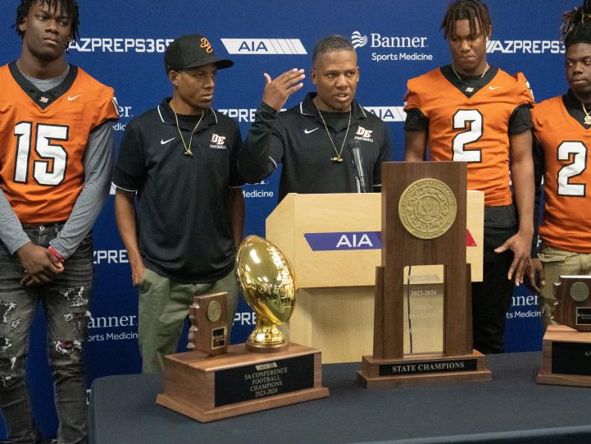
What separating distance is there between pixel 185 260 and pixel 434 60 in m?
1.56

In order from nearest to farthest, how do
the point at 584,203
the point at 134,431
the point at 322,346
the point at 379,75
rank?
the point at 134,431
the point at 322,346
the point at 584,203
the point at 379,75

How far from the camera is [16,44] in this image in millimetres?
3041

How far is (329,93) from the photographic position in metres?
2.47

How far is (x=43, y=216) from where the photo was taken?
2.44 metres

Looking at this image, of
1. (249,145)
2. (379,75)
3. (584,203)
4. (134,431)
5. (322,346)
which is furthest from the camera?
(379,75)

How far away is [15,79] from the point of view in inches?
96.1

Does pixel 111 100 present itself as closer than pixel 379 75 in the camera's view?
Yes

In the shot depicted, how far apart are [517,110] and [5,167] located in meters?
1.64

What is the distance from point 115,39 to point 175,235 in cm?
111

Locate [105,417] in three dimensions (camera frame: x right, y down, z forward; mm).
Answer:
(-328, 336, 1351)

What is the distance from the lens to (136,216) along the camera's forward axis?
2.65m

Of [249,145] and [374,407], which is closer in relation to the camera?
[374,407]

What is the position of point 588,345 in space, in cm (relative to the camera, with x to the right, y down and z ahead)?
(57, 24, 152)

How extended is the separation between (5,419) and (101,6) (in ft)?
5.25

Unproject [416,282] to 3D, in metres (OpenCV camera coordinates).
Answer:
(0.27, 0.13, 1.73)

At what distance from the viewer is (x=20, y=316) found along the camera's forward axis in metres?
2.44

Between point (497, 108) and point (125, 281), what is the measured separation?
164 cm

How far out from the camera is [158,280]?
2.40m

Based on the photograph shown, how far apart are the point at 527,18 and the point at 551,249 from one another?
121cm

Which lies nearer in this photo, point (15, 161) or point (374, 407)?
point (374, 407)

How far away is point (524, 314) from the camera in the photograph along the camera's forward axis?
140 inches

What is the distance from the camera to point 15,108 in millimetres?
2396
